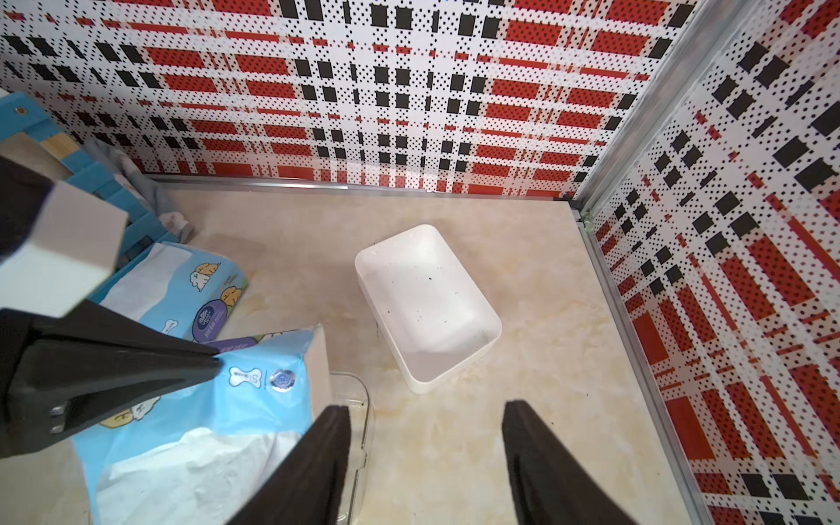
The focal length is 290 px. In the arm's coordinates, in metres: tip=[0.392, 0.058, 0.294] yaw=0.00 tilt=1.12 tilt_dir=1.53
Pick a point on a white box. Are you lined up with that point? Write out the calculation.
White box: pixel (439, 321)
Where the gripper would land, going straight down: (404, 477)
Gap right in the image ~ 0.041 m
Gap up in the image ~ 0.168 m
Image right, in the arm's axes = (cos(yaw), sin(yaw)) = (cos(0.00), sin(0.00)) = (1.000, 0.000)
Image up, in the arm's axes = (-sin(yaw), cos(yaw)) = (0.000, 1.000)
Move = gap right * image right + gap up * image up = 0.041 * (1.000, 0.000) + 0.168 * (0.000, 1.000) = (0.041, 0.168) m
New position = tip + move = (0.392, 0.058) + (0.041, 0.168) = (0.433, 0.226) m
Length of the move = sqrt(0.041**2 + 0.168**2) = 0.173 m
Lined up (within 0.02 m)? 0.173 >= 0.02, so no
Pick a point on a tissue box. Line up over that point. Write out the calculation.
Tissue box: pixel (179, 292)
Where the gripper would land, going straight down: (404, 477)
Gap right in the image ~ -0.274 m
Gap up in the image ~ 0.161 m
Image right, in the arm's axes = (cos(yaw), sin(yaw)) = (cos(0.00), sin(0.00)) = (1.000, 0.000)
Image up, in the arm's axes = (-sin(yaw), cos(yaw)) = (0.000, 1.000)
Move = gap right * image right + gap up * image up = -0.274 * (1.000, 0.000) + 0.161 * (0.000, 1.000) = (-0.274, 0.161) m
New position = tip + move = (0.392, 0.058) + (-0.274, 0.161) = (0.118, 0.219) m
Length of the move = sqrt((-0.274)**2 + 0.161**2) = 0.318 m
Lined up to begin with (within 0.02 m)? 0.318 >= 0.02, so no
